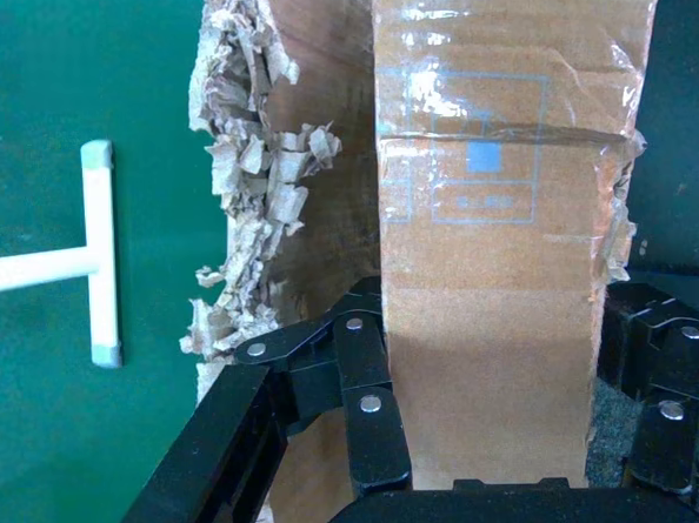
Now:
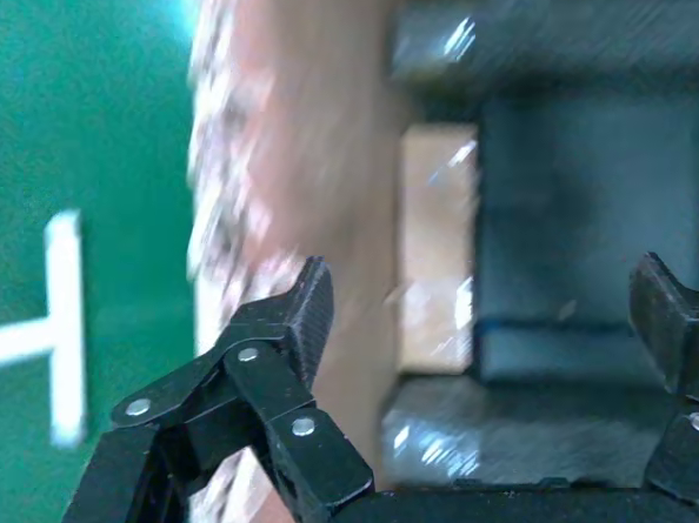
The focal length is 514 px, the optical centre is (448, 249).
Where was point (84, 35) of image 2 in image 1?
out of view
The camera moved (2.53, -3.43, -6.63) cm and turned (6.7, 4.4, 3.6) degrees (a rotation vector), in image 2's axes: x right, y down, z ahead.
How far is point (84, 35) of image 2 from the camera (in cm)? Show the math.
In image 1: out of view, so can't triangulate
Depth ≈ 39.0 cm
